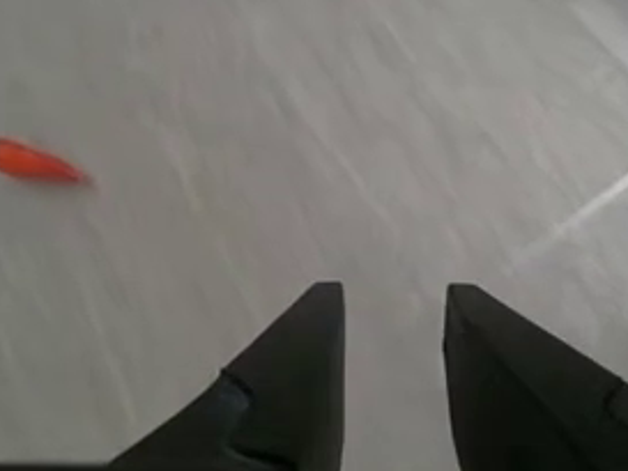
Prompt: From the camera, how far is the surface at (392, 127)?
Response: Its depth is about 10.8 in.

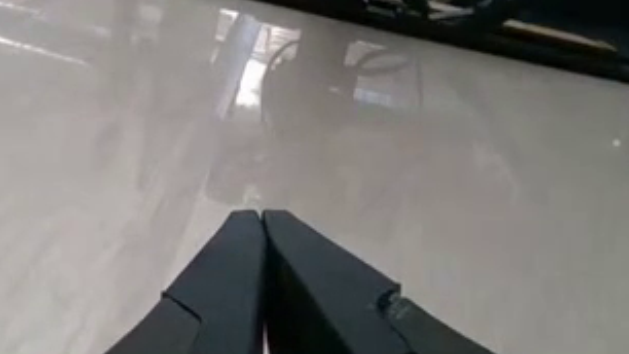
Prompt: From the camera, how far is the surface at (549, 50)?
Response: Its depth is about 29.7 in.

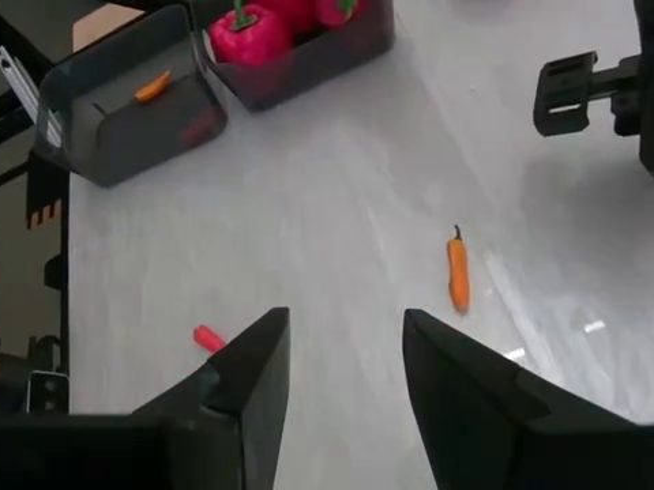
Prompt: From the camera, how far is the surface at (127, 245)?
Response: Its depth is about 18.3 in.

